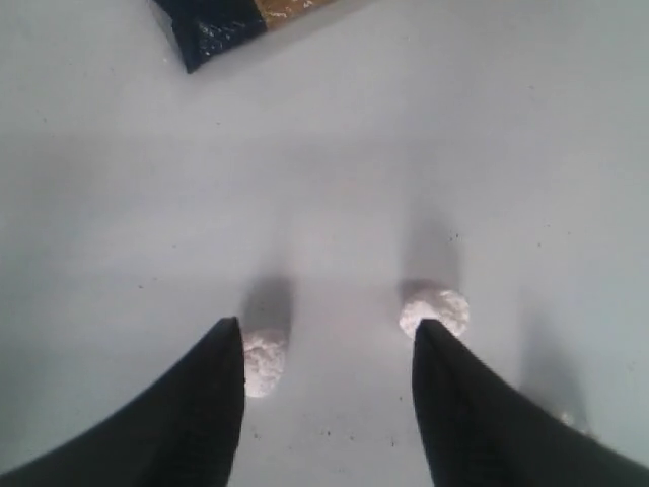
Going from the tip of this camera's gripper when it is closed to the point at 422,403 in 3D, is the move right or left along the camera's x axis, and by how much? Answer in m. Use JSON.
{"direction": "right", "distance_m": 0.020}

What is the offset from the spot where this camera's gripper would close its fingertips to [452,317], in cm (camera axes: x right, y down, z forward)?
(3.8, -0.2, 3.6)

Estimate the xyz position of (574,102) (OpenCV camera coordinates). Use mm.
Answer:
(102, -48, 205)

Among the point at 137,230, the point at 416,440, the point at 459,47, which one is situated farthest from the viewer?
the point at 459,47

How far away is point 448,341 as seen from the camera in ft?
0.333

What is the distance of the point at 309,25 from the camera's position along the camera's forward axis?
23.2 centimetres

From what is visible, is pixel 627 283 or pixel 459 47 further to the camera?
pixel 459 47

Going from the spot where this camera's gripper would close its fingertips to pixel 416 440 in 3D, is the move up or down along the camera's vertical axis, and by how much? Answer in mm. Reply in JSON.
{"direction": "down", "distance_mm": 35}

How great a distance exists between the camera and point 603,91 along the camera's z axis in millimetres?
206

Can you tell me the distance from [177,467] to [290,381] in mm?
93

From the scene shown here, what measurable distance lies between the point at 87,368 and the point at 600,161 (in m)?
0.198

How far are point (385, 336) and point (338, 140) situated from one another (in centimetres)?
8.1

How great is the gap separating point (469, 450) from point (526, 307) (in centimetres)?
9.9

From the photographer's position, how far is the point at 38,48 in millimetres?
235

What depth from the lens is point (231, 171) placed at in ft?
0.650

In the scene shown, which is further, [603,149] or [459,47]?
[459,47]

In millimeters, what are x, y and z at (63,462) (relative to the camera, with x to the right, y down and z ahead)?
(-33, 31, 64)

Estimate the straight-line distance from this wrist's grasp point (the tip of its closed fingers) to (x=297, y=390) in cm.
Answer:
4.8

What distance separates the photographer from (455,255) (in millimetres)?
179

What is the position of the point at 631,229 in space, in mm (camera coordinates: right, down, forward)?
(110, 3, 180)

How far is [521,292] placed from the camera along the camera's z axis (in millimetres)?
171

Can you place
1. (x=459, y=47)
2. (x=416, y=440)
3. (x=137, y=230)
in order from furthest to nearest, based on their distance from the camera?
(x=459, y=47) → (x=137, y=230) → (x=416, y=440)

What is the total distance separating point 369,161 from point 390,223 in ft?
0.092

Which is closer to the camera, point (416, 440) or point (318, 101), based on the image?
point (416, 440)

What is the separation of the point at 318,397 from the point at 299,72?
13.6 cm

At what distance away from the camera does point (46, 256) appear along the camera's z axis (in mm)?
185

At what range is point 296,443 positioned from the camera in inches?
6.04
